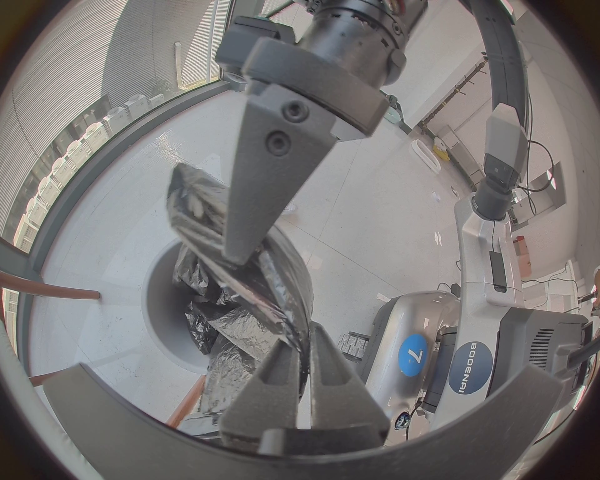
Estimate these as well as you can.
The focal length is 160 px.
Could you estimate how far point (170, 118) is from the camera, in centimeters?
56.4

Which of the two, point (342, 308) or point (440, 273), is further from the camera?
point (440, 273)

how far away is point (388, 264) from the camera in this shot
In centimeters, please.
67.2

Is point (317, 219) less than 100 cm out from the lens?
yes

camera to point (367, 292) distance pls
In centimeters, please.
58.7

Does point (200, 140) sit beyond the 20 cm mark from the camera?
yes

